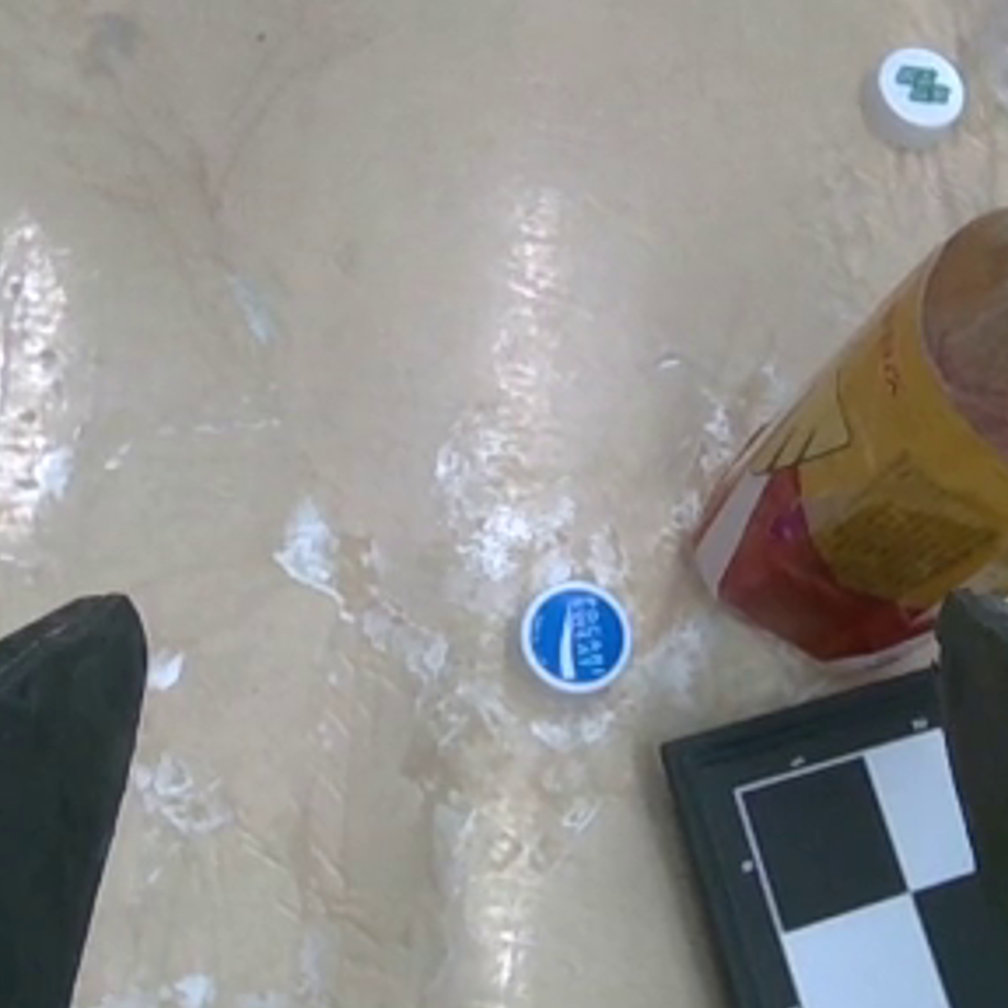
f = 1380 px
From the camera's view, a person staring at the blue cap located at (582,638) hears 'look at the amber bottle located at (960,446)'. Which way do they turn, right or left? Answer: Right
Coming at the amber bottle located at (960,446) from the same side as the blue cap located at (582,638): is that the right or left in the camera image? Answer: Left
